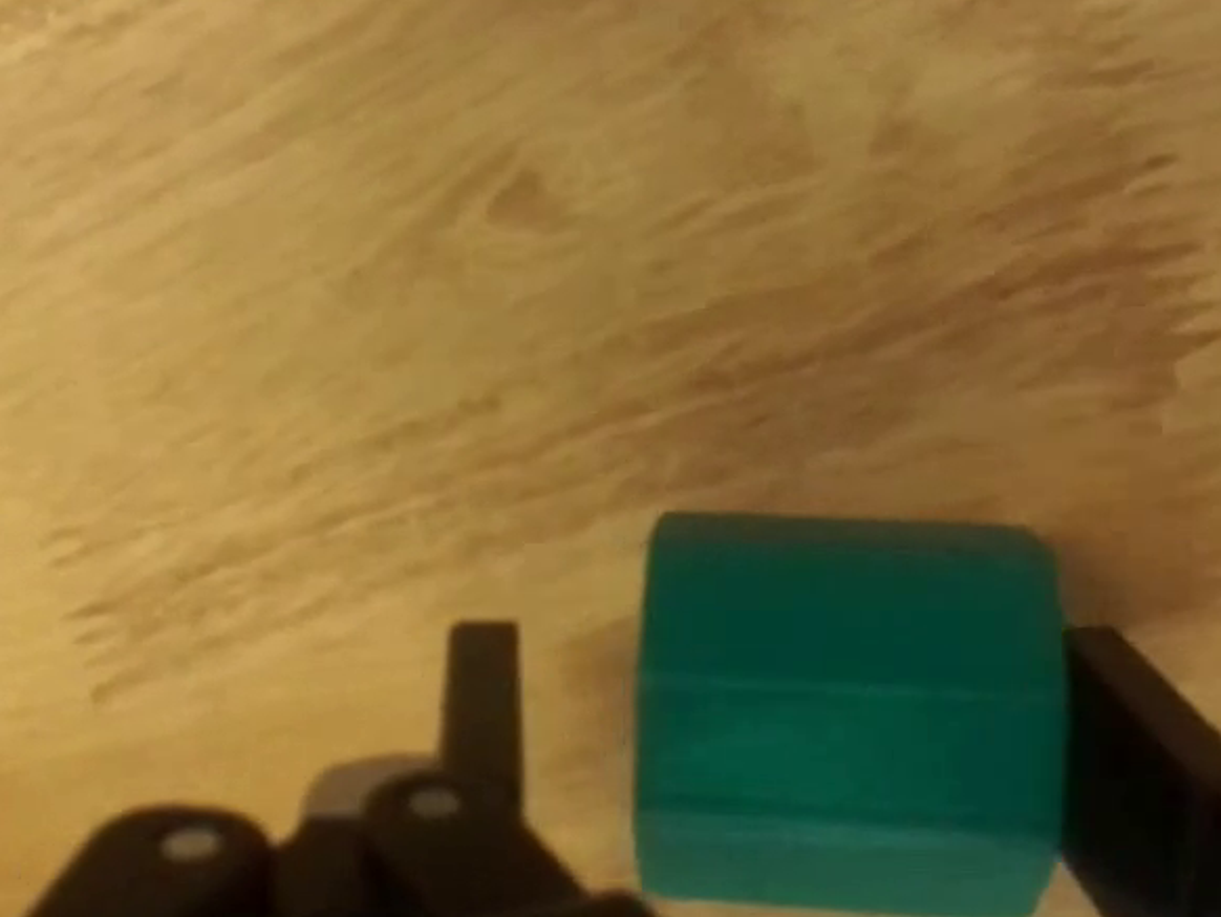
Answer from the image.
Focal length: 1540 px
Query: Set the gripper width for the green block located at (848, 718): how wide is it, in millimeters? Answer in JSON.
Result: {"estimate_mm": 38}
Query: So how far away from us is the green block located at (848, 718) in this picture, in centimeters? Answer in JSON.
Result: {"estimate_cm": 13.8}
